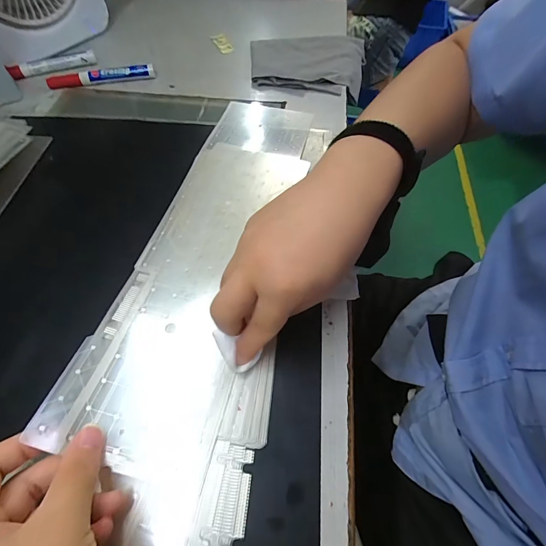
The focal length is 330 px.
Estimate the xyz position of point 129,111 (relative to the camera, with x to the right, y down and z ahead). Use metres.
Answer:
(-0.184, -0.207, 0.419)

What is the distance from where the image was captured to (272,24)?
0.614 meters

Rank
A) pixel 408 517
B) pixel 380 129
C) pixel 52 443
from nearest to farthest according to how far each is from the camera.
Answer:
pixel 52 443 → pixel 380 129 → pixel 408 517

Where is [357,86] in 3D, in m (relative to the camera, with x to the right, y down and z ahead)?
(0.124, -0.276, 0.481)

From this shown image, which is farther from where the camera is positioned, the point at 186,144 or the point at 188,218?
the point at 186,144

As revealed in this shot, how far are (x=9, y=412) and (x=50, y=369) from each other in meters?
0.036

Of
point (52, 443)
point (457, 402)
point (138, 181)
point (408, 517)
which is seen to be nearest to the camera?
point (52, 443)

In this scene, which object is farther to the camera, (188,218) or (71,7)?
(71,7)

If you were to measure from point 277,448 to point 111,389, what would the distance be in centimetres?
12.1

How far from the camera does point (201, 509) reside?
7.78 inches

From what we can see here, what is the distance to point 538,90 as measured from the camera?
24.1cm

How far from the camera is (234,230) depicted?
309 mm

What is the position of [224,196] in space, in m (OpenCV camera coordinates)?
(-0.049, -0.078, 0.330)

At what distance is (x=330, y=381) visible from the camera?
0.242 meters

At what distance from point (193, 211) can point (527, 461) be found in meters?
0.368

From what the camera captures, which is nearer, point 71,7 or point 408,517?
point 408,517

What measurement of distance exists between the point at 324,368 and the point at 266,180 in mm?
199

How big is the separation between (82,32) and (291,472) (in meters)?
0.666

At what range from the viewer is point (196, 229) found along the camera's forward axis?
12.14 inches

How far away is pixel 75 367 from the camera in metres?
0.225

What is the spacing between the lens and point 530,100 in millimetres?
251

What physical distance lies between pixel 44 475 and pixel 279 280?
0.179 m

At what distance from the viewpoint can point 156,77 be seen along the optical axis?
1.525ft
